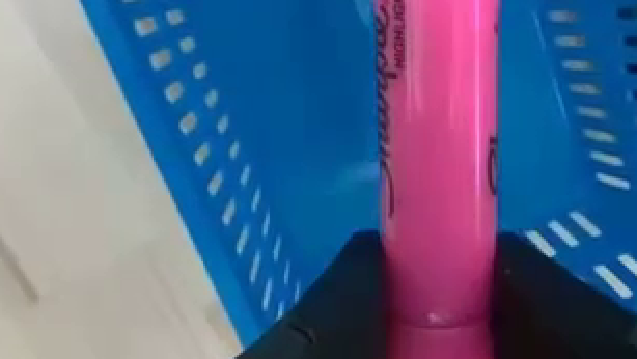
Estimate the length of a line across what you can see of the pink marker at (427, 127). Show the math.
Actual size ≈ 1.6 cm
Opposite edges: (380, 127), (494, 127)
Size in the image = 494 − 380 = 114 px
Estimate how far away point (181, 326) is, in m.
0.193
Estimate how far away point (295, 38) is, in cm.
18.0
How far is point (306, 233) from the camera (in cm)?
19.1
